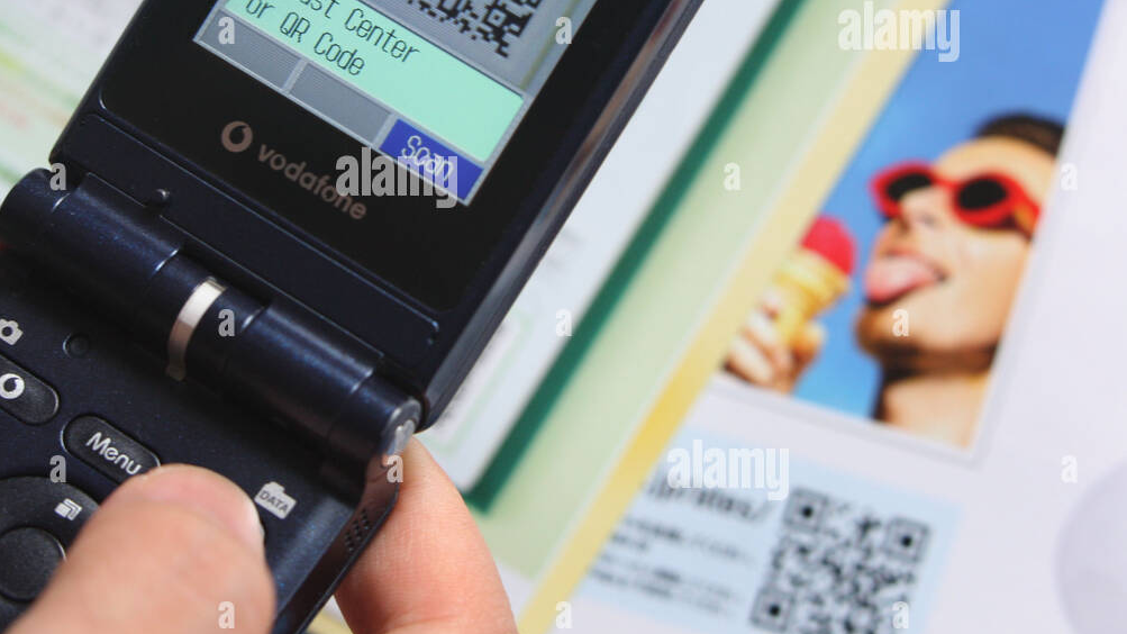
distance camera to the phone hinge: 19.6 cm
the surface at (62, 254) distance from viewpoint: 19.9 cm
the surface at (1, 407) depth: 19.8 cm
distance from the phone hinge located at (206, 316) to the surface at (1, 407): 2.3 cm
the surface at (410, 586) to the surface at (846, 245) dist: 10.0 cm
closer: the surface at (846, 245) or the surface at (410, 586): The surface at (410, 586)
